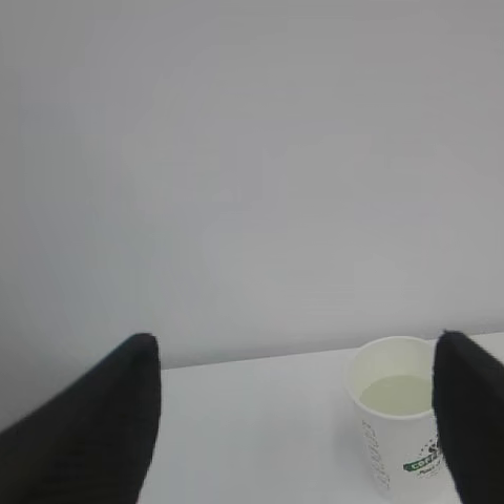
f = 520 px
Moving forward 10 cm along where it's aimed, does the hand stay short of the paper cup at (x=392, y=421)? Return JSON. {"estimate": true}
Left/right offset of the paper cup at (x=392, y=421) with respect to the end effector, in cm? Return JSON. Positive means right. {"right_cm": 7.0}
